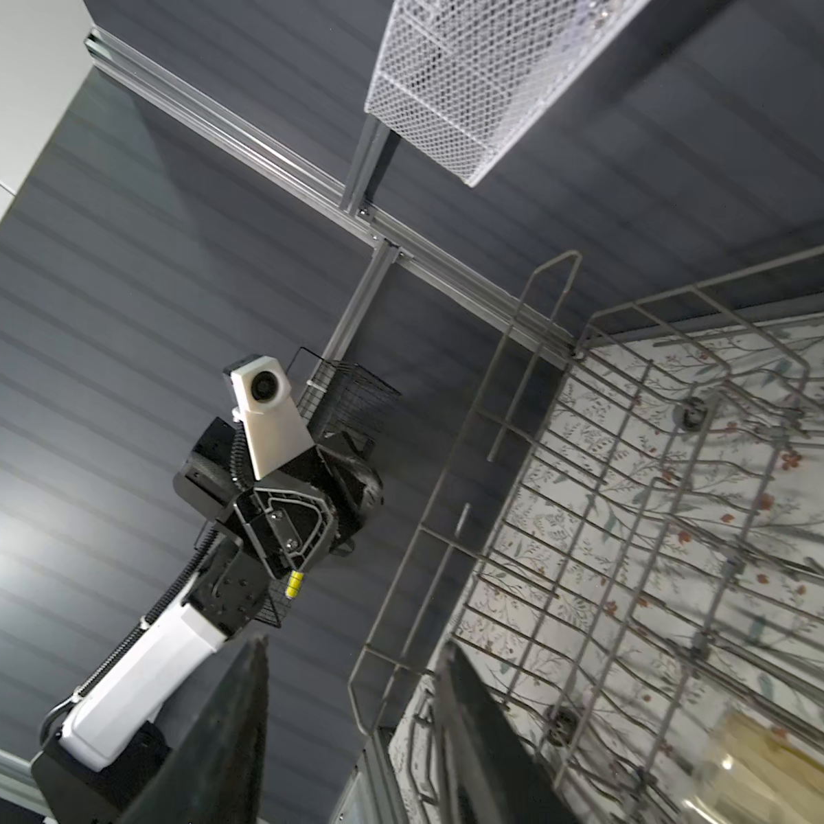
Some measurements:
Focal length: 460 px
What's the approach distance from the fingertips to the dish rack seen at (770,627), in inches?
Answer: 7.2
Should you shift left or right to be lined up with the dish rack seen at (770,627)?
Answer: right
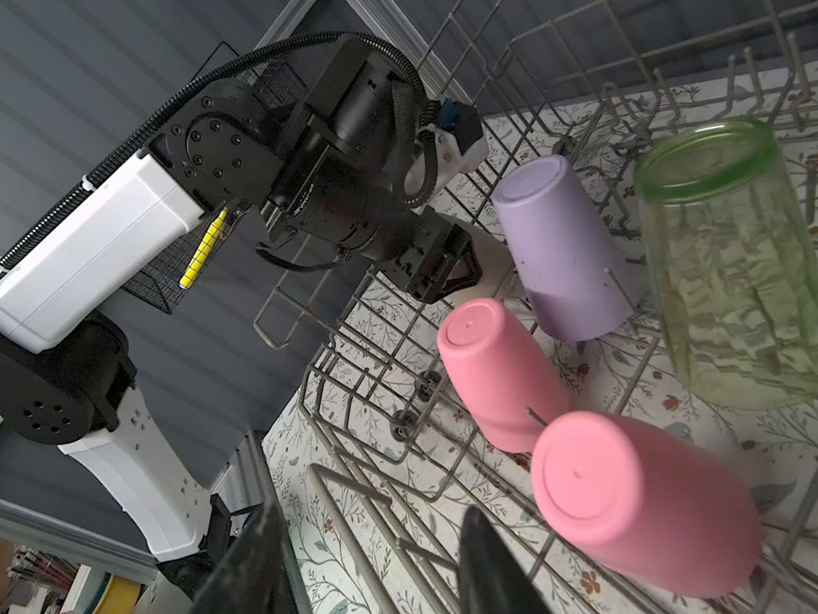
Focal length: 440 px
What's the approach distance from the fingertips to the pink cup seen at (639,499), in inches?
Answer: 2.7
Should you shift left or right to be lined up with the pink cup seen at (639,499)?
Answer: right
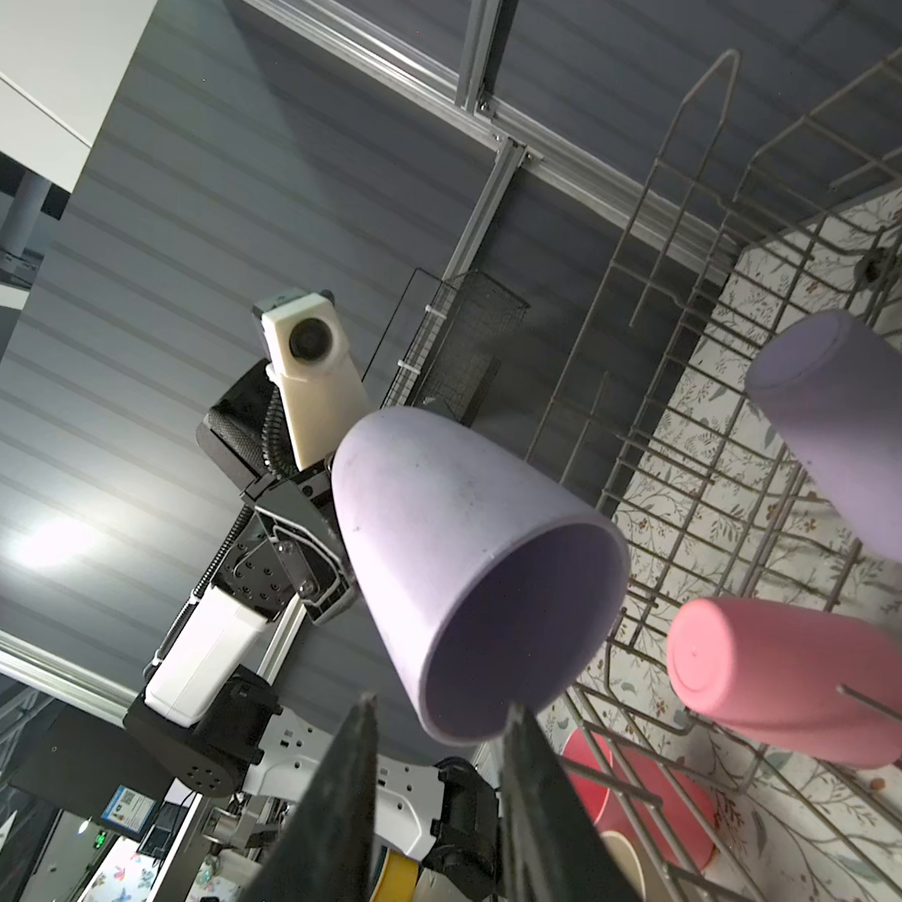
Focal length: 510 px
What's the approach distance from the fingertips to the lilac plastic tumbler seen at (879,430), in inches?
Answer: 6.6
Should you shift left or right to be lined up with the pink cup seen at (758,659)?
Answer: right
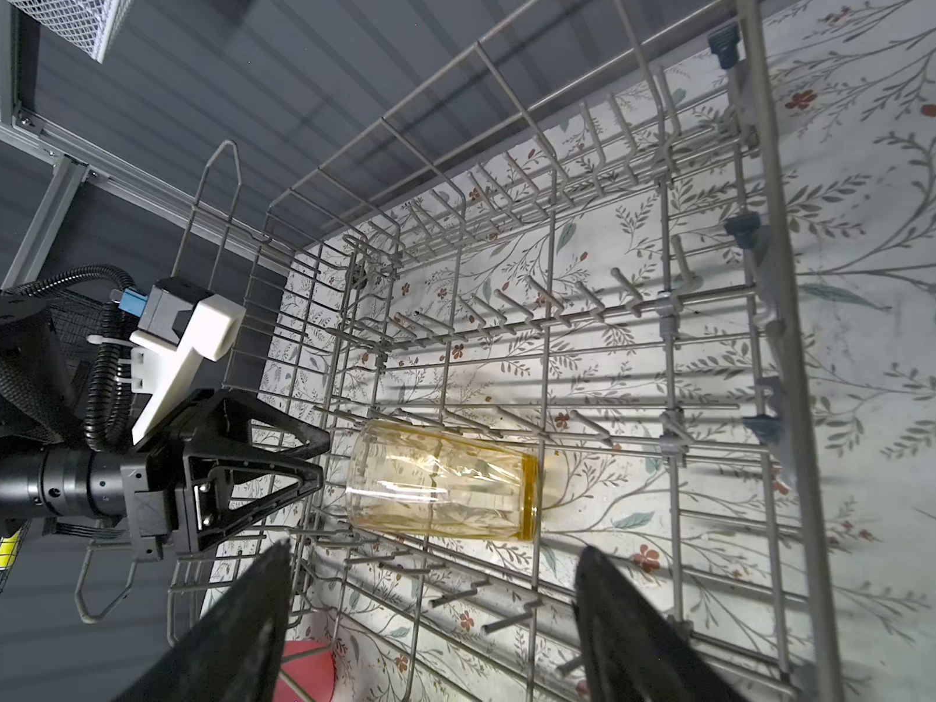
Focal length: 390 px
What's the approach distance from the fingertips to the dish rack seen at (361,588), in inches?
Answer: 8.1
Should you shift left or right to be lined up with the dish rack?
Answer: left
